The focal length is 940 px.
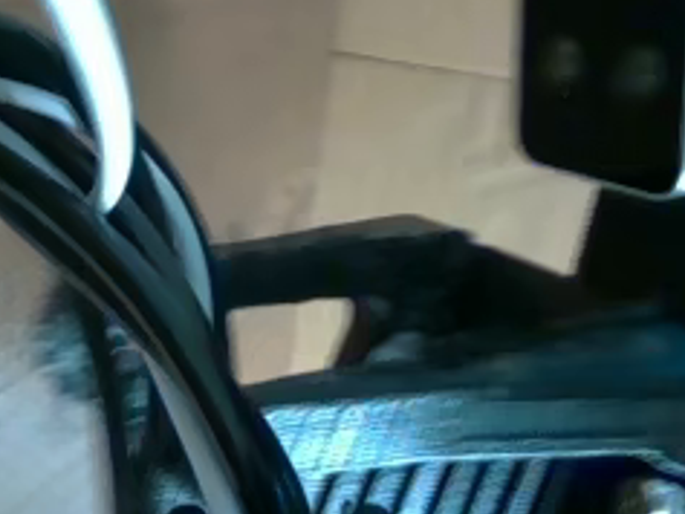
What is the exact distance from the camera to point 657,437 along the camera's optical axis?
0.119 metres

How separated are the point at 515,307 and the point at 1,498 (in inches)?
12.60

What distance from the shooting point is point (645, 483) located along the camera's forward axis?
0.402ft

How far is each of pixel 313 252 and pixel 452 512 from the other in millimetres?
61

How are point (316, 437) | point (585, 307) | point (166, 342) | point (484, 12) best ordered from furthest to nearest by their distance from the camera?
1. point (484, 12)
2. point (585, 307)
3. point (316, 437)
4. point (166, 342)

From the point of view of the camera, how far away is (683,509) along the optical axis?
0.403 feet

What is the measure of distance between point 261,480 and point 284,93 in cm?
66.2

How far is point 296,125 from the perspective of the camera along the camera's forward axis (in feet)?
2.569

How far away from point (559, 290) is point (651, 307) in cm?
1.7

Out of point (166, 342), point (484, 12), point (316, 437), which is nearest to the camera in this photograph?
point (166, 342)

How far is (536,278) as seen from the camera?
17.3 cm

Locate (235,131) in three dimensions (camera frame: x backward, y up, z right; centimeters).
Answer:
(-63.0, 8.5, -7.3)

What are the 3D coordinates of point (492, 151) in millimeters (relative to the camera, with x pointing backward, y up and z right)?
(-852, 95, 133)

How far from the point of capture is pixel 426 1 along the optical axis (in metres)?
0.826

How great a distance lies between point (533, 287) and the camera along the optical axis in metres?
0.170

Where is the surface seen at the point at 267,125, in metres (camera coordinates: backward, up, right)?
(-0.697, 0.098, -0.057)

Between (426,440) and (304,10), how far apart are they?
2.183 feet

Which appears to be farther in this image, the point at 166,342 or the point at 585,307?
the point at 585,307

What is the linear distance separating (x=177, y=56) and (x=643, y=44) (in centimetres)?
38.8

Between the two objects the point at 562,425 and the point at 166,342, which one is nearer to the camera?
the point at 166,342

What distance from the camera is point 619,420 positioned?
11.8 cm

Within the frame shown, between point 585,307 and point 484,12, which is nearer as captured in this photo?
point 585,307

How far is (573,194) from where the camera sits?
844 mm
